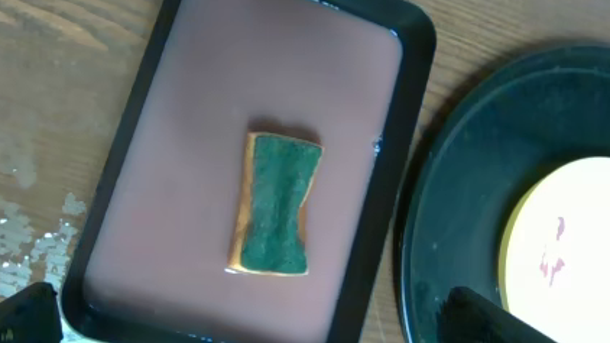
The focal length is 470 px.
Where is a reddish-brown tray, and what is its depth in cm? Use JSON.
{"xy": [204, 71], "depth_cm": 33.1}
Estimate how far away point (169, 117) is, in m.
0.323
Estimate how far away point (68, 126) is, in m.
0.313
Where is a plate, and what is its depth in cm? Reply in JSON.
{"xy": [609, 261], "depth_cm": 37.7}
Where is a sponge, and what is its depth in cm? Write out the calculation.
Position in the image: (276, 204)
Edge pixels: (266, 274), (283, 135)
Size in pixels = √((283 − 266)² + (274 − 135)²) = 140 px
Real size ≈ 9.4 cm
Distance from the camera = focal length × real size / size in pixels = 470 × 9.4 / 140 = 31.6 cm
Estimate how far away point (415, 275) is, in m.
0.346
